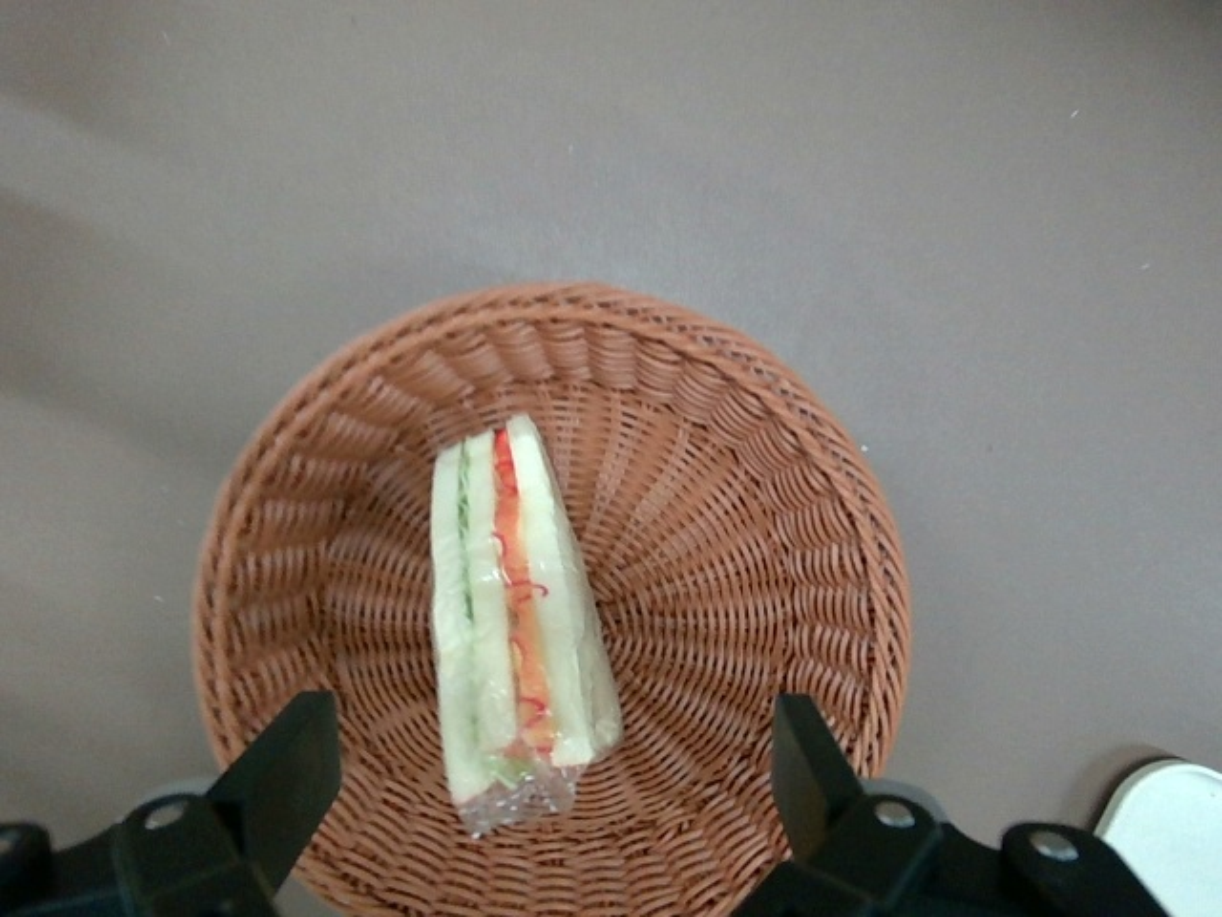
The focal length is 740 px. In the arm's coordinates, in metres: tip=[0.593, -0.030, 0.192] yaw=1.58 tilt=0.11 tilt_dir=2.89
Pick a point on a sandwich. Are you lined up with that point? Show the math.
Sandwich: pixel (512, 612)
Spot straight below the gripper: (572, 599)
Error right in the picture ≈ -0.020 m
Error up in the picture ≈ -0.003 m
Picture right, in the arm's axes = (cos(yaw), sin(yaw)) = (cos(1.58), sin(1.58)) = (-0.009, 1.000)
Picture up, in the arm's axes = (-sin(yaw), cos(yaw)) = (-1.000, -0.009)
Move = error right × picture right + error up × picture up = -0.020 × (-0.009, 1.000) + (-0.003) × (-1.000, -0.009) = (0.003, -0.020) m
New position = tip + move = (0.593, -0.030) + (0.003, -0.020) = (0.596, -0.050) m
Distance to move = √(0.003² + (-0.020)²) = 0.02022 m
Lined up (within 0.02 m)? 0.02022 ≥ 0.02, so no
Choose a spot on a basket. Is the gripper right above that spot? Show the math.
Basket: pixel (764, 497)
Spot straight below the gripper: (572, 599)
Error right in the picture ≈ 0.087 m
Error up in the picture ≈ 0.026 m
Picture right, in the arm's axes = (cos(yaw), sin(yaw)) = (cos(1.58), sin(1.58)) = (-0.009, 1.000)
Picture up, in the arm's axes = (-sin(yaw), cos(yaw)) = (-1.000, -0.009)
Move = error right × picture right + error up × picture up = 0.087 × (-0.009, 1.000) + 0.026 × (-1.000, -0.009) = (-0.027, 0.087) m
New position = tip + move = (0.593, -0.030) + (-0.027, 0.087) = (0.566, 0.057) m
Distance to move = √((-0.027)² + 0.087²) = 0.091 m
Lined up (within 0.02 m)? 0.091 ≥ 0.02, so no
